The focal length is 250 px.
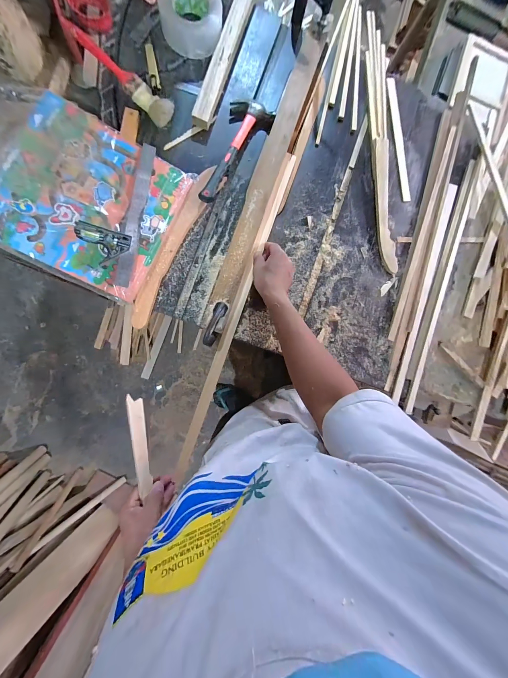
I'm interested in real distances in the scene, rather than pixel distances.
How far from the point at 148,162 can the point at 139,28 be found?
0.315 metres

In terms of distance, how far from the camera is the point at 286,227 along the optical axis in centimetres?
59.3

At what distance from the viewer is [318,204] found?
0.606 m

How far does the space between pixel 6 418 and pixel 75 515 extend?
1.966ft

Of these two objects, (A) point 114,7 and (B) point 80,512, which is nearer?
(A) point 114,7

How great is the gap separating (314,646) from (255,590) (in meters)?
0.050

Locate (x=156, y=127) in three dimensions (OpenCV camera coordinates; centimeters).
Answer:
(-21.3, -46.1, 55.3)

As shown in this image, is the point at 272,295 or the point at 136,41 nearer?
the point at 272,295

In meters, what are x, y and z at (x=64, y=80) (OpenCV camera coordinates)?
(-0.387, -0.530, 0.519)

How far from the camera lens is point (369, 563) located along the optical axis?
0.172m

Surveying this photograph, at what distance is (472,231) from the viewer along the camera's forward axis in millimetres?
671

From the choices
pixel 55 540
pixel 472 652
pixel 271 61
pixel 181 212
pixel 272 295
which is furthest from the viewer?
pixel 55 540

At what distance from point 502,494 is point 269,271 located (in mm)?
426

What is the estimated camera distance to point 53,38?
0.542m

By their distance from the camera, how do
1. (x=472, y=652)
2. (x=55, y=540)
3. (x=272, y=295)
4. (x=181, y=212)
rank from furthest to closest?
1. (x=55, y=540)
2. (x=181, y=212)
3. (x=272, y=295)
4. (x=472, y=652)

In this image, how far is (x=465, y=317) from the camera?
649mm

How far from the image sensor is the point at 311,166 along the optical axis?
607mm

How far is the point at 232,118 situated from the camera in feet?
1.895

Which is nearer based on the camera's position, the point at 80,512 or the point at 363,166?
the point at 363,166

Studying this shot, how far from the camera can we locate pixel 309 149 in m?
0.607

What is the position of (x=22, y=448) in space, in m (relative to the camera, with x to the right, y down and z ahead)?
(-1.179, 0.558, 1.292)

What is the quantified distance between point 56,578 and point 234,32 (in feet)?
6.407

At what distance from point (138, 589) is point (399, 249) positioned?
30.46 inches
